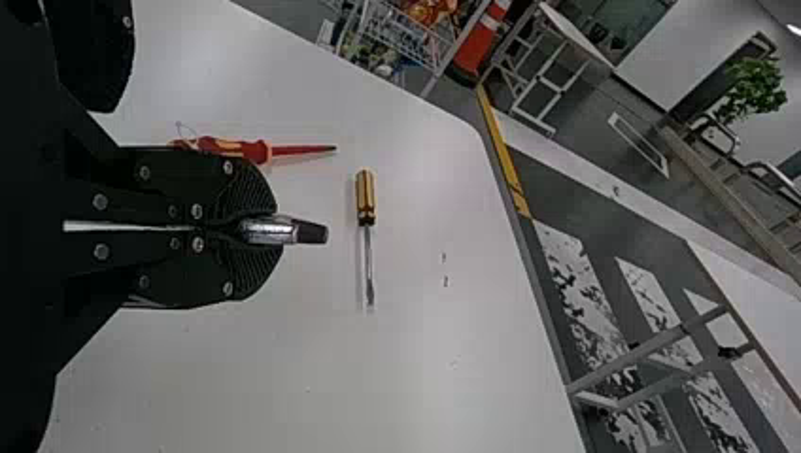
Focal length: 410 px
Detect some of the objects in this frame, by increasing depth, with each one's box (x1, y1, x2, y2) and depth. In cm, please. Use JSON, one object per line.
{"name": "red screwdriver", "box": [170, 136, 336, 164], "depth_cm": 40.9}
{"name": "yellow screwdriver", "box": [357, 170, 376, 308], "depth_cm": 47.2}
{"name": "white metal frame table", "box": [567, 242, 801, 451], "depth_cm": 98.2}
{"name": "orange traffic barrier", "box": [452, 0, 512, 85], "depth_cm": 326.7}
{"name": "green potted plant", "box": [712, 57, 788, 126], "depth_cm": 599.7}

